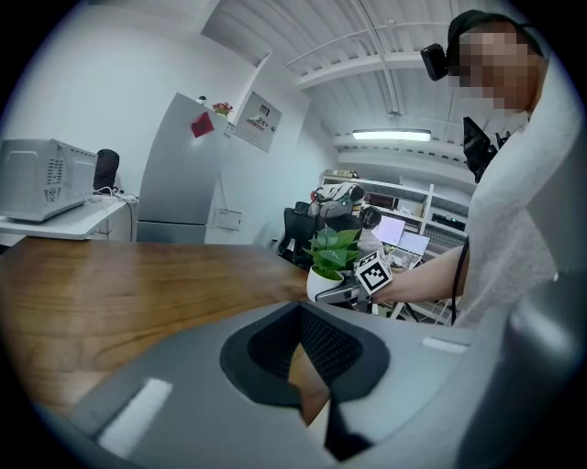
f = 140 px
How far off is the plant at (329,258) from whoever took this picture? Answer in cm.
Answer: 31.7 cm
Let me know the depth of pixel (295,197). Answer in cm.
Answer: 228.9 cm
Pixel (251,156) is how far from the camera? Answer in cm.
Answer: 137.1 cm
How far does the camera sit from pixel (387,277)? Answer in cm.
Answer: 27.9 cm
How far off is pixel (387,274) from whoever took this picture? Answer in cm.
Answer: 28.0 cm
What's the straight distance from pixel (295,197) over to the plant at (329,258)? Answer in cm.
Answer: 208.6 cm
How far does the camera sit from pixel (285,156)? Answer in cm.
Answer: 169.8 cm
